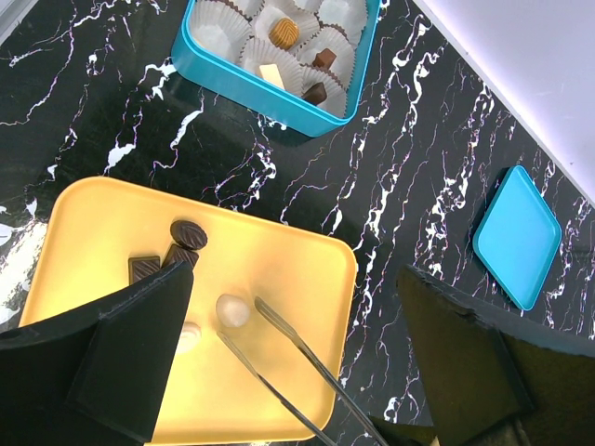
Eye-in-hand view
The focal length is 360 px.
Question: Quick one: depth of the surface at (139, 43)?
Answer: 333 mm or so.

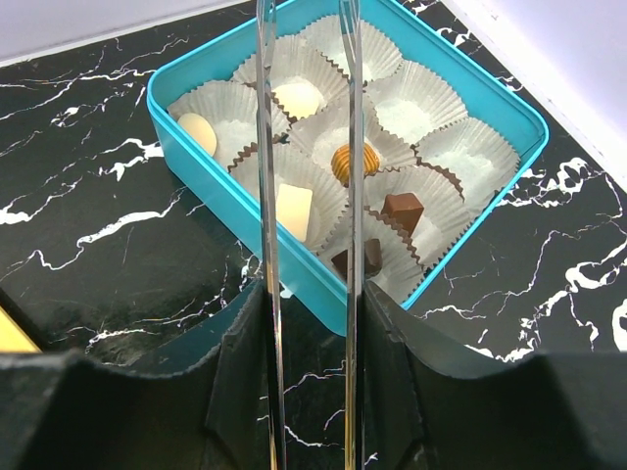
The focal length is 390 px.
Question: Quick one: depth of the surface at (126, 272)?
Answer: 219 mm or so.

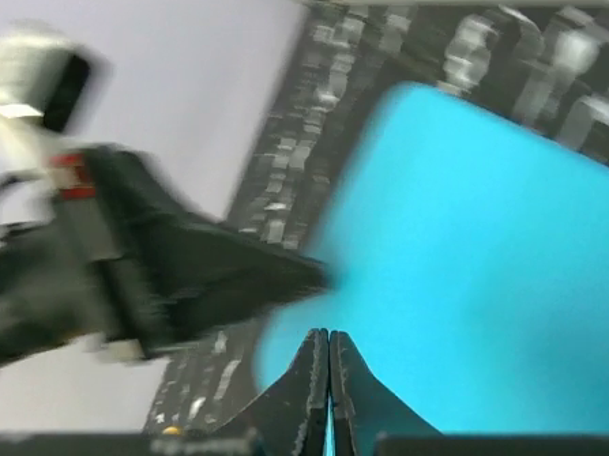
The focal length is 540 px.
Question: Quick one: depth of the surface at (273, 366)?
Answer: 297 mm or so.

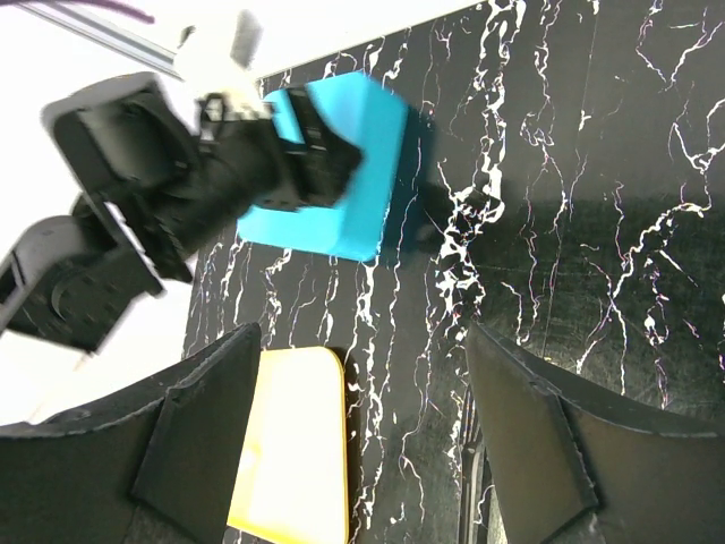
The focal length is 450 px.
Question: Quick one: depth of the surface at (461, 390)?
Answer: 389 mm or so.

